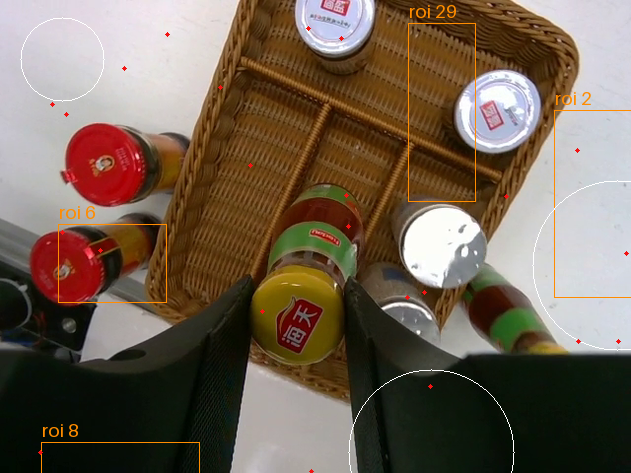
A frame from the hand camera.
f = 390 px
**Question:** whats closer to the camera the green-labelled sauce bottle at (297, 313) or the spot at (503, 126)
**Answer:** green-labelled sauce bottle at (297, 313)

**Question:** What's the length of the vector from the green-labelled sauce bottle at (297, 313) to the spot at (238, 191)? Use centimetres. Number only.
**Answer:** 32.3

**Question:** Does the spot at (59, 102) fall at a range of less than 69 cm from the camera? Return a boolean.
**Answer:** True

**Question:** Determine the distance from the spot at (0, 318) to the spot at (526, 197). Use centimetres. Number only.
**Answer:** 59.9

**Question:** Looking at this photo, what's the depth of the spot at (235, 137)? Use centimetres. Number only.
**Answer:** 41.7

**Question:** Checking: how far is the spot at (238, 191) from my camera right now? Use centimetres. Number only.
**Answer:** 42.8

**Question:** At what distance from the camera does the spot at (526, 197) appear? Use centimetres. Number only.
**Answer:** 40.3

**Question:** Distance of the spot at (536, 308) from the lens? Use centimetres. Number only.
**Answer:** 42.5

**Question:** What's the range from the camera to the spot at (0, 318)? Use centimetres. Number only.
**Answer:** 43.7

